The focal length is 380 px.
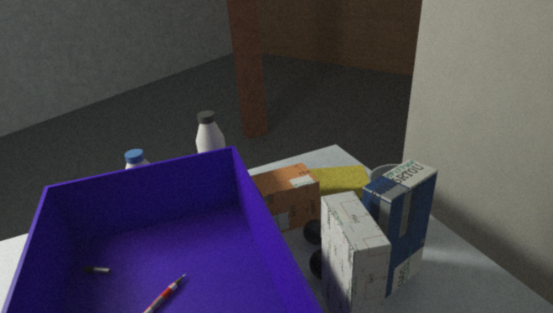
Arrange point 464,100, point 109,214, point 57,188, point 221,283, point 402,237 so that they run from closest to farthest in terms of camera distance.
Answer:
1. point 402,237
2. point 221,283
3. point 57,188
4. point 109,214
5. point 464,100

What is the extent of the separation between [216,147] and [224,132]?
2.10 m

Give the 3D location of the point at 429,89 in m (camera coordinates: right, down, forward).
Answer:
(0.327, -0.142, 0.859)

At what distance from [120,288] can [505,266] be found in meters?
0.73

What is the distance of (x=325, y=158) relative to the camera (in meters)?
0.82

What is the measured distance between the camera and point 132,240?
0.62 m

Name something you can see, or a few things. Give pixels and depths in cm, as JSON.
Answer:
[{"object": "ball", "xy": [313, 232], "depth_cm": 57.1}, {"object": "battery", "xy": [96, 270], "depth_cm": 55.3}, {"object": "box", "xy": [402, 216], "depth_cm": 44.3}]

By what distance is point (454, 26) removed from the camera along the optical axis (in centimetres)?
76.2

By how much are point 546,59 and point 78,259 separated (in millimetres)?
794

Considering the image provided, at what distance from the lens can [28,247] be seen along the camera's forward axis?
44.8 cm

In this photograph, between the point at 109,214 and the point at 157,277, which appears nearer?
the point at 157,277

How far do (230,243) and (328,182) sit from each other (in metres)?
0.21

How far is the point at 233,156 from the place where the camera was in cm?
63.7

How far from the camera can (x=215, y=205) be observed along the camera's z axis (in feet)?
2.22

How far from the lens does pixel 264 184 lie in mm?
603

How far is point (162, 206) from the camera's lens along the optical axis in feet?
2.10

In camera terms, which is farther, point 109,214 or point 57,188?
point 109,214

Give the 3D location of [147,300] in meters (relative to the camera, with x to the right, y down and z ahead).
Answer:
(-0.179, 0.198, 0.512)
